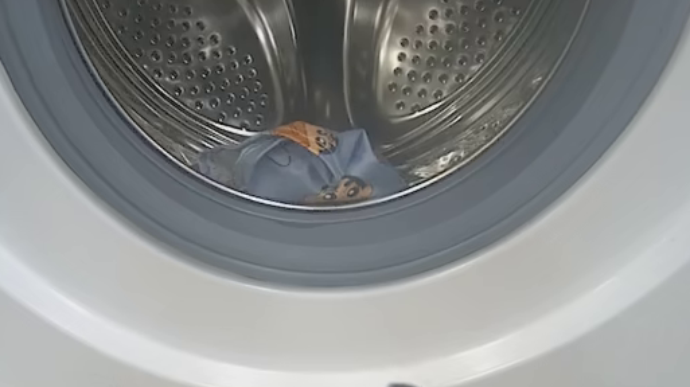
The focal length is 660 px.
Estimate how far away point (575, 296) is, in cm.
37.5
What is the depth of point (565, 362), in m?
0.389
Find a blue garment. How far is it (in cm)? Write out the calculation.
Location: (297, 165)
Endpoints: (200, 157), (393, 168)
Size in the image = √((393 - 200)² + (168 - 157)²) = 193 px
Physical size ≈ 12.2 cm
Depth = focal length · physical size / size in the image = 660 · 12.2 / 193 = 41.7 cm
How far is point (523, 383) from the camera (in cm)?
40.0
